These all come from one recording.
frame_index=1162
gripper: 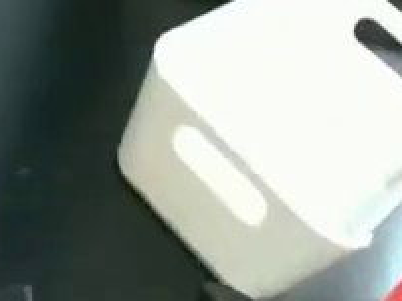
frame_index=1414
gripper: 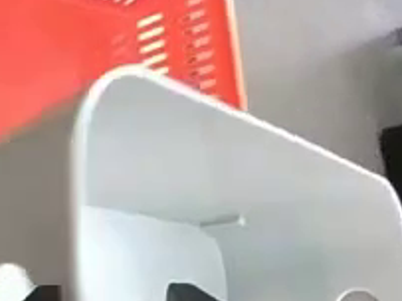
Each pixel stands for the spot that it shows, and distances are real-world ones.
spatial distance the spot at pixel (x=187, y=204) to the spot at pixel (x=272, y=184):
2.9 centimetres
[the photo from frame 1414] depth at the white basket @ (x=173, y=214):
23.5 centimetres
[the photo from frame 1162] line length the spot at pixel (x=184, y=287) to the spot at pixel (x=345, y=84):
20.1 centimetres
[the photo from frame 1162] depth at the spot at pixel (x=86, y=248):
32.9 centimetres
